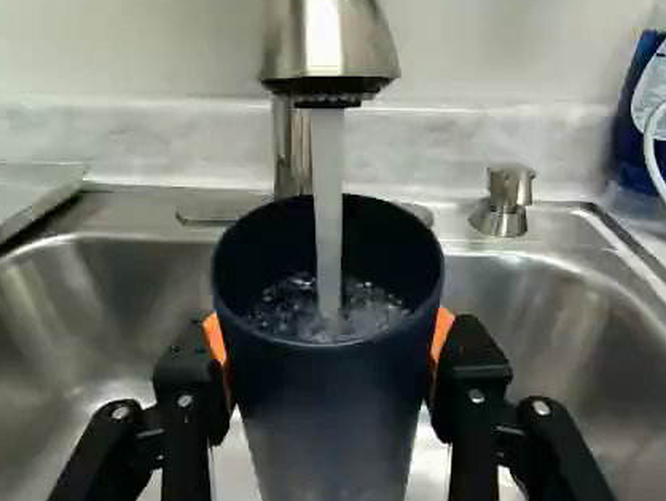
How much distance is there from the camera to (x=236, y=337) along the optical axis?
10.2cm

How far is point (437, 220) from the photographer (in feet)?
1.26

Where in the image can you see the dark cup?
(327,452)

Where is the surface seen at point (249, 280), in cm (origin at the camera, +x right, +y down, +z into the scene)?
(-3.0, 1.0, 13.8)

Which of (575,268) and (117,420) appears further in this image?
(575,268)

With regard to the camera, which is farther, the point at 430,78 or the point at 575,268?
the point at 430,78

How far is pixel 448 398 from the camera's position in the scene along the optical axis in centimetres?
12.8

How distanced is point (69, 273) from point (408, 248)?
1.237 feet

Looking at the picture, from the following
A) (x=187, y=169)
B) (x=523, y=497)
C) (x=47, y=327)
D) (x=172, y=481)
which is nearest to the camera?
(x=172, y=481)

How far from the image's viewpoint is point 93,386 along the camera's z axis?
421mm

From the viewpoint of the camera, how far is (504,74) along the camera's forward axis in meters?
0.40

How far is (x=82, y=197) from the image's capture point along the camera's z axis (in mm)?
430

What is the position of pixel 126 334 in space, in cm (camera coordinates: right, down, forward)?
(-22.5, 9.1, 41.5)

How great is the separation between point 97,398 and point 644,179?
60.5cm

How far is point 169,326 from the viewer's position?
0.41 m

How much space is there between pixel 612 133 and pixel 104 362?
0.60 meters

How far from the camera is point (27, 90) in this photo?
44.7 cm

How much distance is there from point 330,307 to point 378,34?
0.09m
